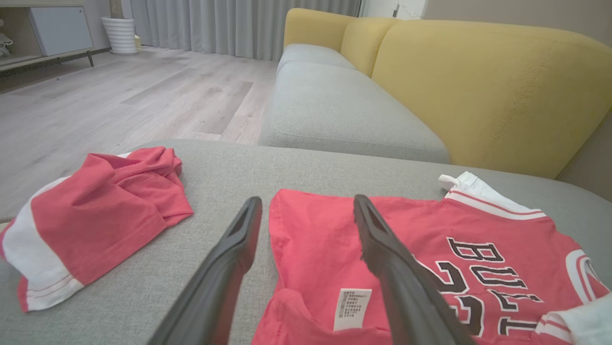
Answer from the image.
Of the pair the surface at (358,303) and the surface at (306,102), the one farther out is the surface at (306,102).
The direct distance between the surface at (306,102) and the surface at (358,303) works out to 68.6 cm.
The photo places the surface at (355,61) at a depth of 189.5 cm.
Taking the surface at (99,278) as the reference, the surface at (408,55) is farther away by 88.0 cm.
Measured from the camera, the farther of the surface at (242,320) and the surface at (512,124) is the surface at (512,124).
